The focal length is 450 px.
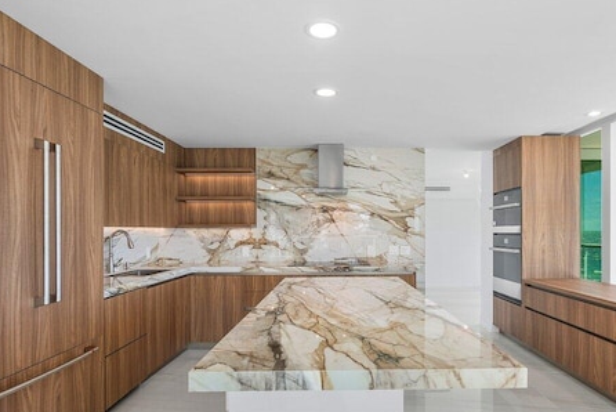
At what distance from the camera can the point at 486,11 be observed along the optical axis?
2.10m

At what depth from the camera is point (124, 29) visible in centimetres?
239

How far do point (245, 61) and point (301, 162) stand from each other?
2.88 m

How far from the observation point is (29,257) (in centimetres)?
235

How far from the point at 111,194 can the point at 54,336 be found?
1573mm

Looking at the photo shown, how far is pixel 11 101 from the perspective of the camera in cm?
227

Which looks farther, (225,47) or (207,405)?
(207,405)

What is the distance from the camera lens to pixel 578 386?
11.2ft

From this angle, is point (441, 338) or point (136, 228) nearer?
point (441, 338)

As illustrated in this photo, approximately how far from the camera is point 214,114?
4.08 meters

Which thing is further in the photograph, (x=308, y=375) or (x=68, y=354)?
(x=68, y=354)

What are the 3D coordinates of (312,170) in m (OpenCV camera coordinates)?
(0.07, -0.43, 5.65)

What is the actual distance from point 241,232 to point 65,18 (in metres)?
3.61

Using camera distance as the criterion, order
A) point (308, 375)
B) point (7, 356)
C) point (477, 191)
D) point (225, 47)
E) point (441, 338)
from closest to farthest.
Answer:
point (308, 375) < point (441, 338) < point (7, 356) < point (225, 47) < point (477, 191)

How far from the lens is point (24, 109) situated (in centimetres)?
235

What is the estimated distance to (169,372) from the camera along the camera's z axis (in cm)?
408

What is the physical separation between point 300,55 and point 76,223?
1642 millimetres

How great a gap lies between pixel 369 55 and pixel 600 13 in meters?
1.17

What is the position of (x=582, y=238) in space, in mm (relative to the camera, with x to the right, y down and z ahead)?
(2970, 351, 4652)

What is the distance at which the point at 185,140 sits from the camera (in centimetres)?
524

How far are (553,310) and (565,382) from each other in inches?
26.3

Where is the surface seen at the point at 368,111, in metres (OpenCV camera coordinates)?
(0.53, -0.82, 3.93)

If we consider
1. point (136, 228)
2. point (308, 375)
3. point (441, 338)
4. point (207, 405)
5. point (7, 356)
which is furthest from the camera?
point (136, 228)
